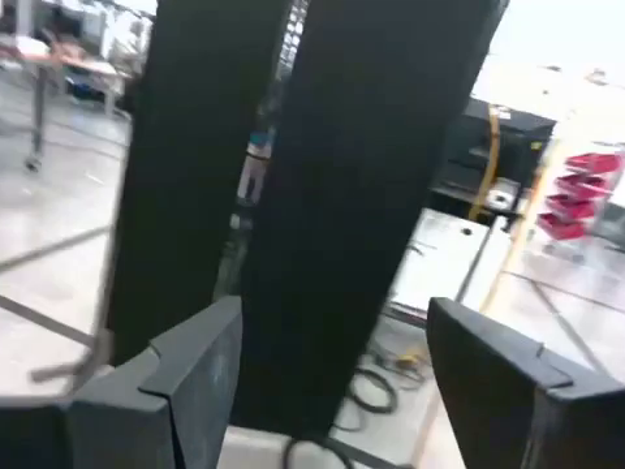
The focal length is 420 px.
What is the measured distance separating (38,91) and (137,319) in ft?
10.382

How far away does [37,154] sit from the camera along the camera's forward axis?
12.293 feet

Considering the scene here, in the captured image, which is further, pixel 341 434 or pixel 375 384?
pixel 375 384

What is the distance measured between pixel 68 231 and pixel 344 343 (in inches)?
86.43

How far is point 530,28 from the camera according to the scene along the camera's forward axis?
3.047 meters

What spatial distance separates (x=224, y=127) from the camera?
130.7cm

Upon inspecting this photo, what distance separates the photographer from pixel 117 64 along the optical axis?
4.766 meters

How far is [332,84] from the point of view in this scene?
3.935ft

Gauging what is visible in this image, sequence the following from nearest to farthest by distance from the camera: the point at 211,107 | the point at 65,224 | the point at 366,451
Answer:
the point at 211,107, the point at 366,451, the point at 65,224

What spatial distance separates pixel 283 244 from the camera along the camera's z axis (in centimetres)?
135.2

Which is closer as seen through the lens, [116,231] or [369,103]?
[369,103]

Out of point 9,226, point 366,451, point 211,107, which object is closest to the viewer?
point 211,107

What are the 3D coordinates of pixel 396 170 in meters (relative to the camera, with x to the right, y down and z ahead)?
(0.248, -0.193, 1.280)

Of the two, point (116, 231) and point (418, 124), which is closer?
point (418, 124)

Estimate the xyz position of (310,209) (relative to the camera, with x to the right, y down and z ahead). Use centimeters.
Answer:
(-0.9, -7.9, 131.1)

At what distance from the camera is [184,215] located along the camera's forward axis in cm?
142.7

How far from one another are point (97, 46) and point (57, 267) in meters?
3.482

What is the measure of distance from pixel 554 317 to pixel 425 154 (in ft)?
8.847

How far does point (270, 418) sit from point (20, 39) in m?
3.471

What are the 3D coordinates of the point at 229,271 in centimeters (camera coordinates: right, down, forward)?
(-28.0, 12.5, 140.0)

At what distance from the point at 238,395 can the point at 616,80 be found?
10.638 feet

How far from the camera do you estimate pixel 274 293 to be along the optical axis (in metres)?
1.410

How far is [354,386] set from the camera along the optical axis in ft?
7.037
